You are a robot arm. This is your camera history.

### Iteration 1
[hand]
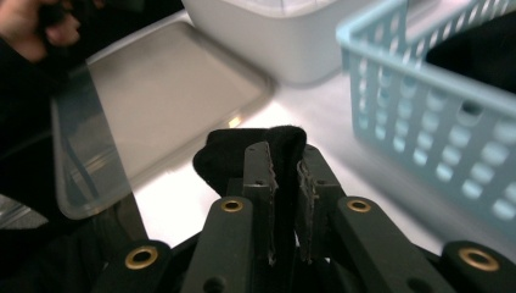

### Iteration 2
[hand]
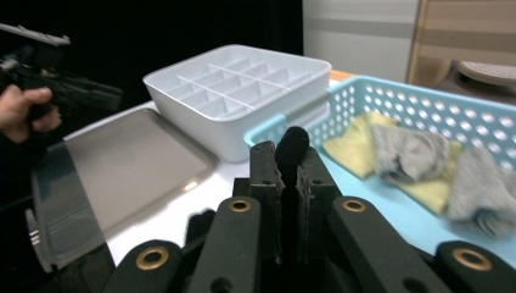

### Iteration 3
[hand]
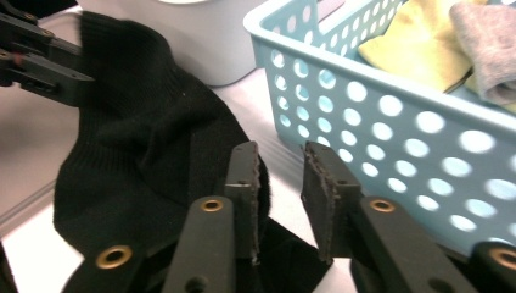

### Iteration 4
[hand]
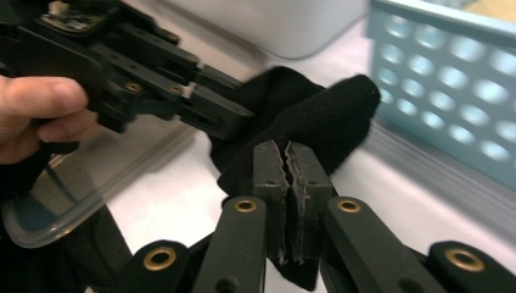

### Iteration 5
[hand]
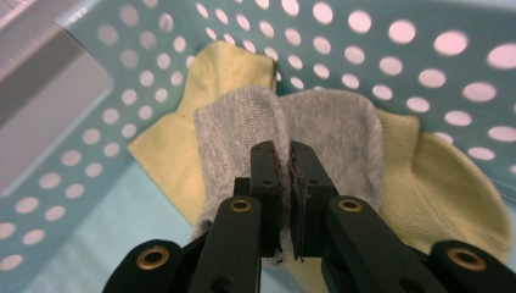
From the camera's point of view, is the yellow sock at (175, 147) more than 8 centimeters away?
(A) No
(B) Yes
B
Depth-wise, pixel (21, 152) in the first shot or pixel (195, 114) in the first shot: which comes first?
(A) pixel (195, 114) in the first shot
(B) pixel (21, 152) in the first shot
A
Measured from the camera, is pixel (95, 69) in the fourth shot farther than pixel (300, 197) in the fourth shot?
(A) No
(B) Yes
B
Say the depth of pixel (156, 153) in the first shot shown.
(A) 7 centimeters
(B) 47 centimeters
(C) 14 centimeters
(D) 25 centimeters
D
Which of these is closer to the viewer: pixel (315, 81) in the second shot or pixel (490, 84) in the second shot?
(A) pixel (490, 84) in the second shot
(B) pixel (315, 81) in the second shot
B
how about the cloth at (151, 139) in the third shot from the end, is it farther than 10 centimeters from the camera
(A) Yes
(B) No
A
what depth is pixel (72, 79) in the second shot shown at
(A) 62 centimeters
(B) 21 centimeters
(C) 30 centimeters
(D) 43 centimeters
D
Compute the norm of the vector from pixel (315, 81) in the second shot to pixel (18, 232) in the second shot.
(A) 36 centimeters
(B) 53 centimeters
B
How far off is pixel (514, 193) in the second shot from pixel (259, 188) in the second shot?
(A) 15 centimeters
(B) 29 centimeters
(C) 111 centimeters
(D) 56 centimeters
B
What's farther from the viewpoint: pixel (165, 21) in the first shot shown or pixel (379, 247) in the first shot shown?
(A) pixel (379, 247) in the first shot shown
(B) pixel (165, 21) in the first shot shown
B
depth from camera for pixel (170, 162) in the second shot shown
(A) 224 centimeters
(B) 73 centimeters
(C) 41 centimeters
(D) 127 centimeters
C
